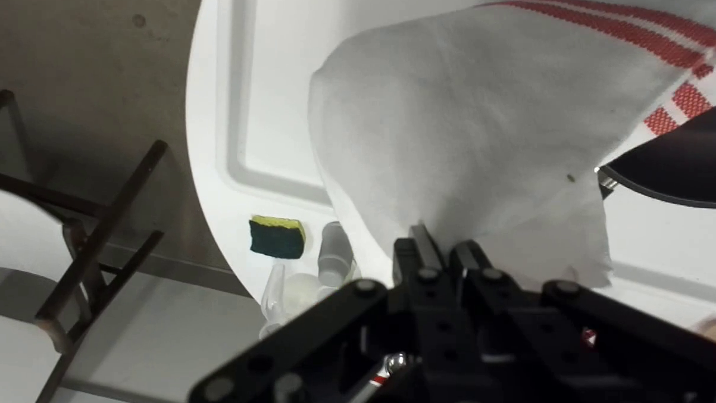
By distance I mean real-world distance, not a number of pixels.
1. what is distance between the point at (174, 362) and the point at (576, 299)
1753 millimetres
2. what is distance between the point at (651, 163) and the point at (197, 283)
1715 millimetres
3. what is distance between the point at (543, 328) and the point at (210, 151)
431 millimetres
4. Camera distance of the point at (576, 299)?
118 millimetres
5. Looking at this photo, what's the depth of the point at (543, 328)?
99 millimetres
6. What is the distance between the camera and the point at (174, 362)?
1601 millimetres
